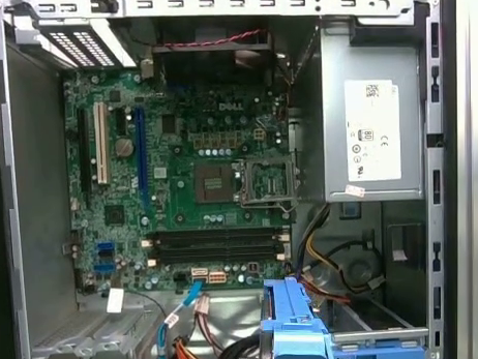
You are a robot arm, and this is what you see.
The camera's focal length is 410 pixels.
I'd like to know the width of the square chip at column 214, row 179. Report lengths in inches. Somewhere near 1.7 in.
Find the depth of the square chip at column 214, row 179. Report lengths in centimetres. 45.2 cm or so.
